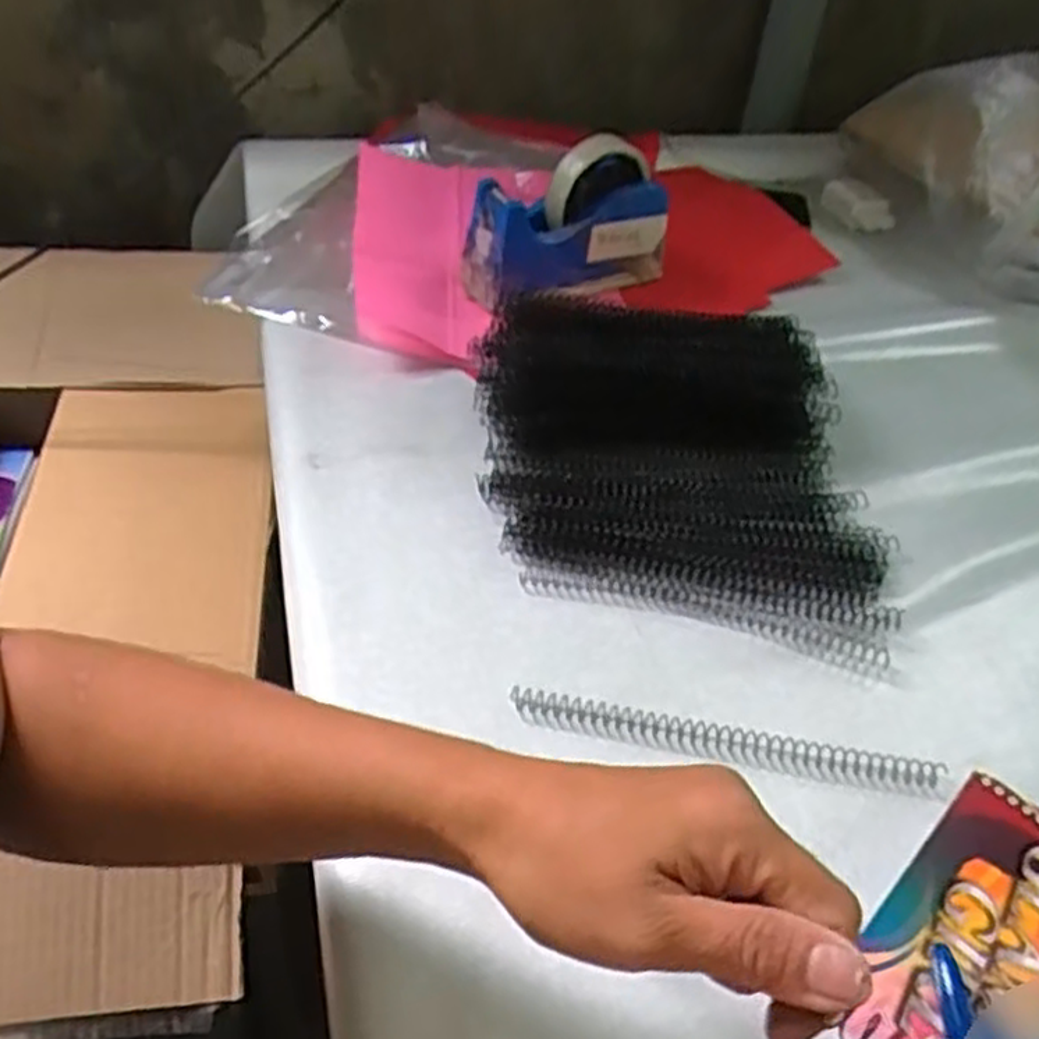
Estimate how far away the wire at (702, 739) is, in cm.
44.6
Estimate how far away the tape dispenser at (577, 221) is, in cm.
70.9
